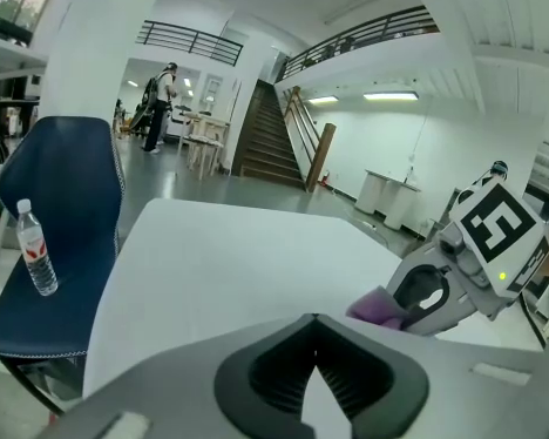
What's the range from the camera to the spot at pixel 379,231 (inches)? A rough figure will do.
roughly 83 inches
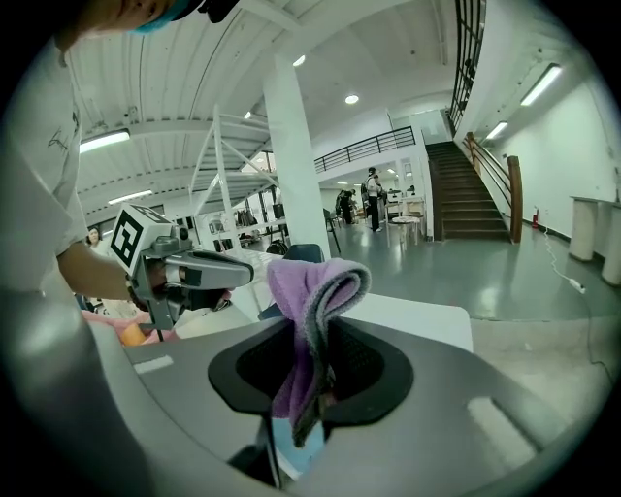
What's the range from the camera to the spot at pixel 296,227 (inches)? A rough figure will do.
roughly 46 inches
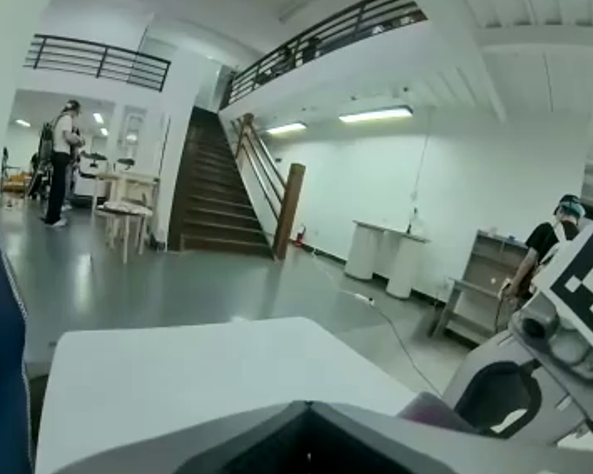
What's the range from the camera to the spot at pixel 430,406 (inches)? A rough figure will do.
roughly 5 inches
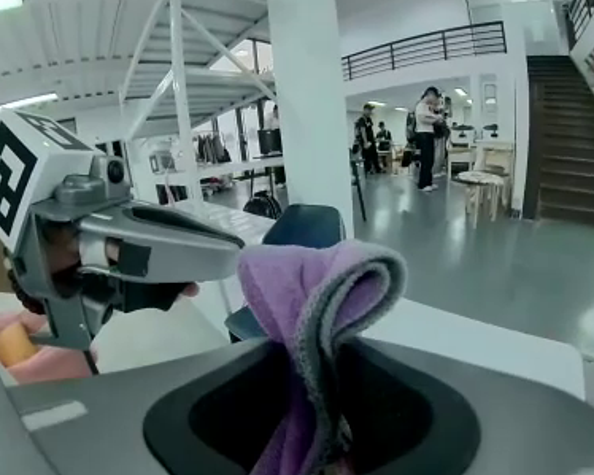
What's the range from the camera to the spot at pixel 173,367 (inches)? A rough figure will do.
roughly 3 inches
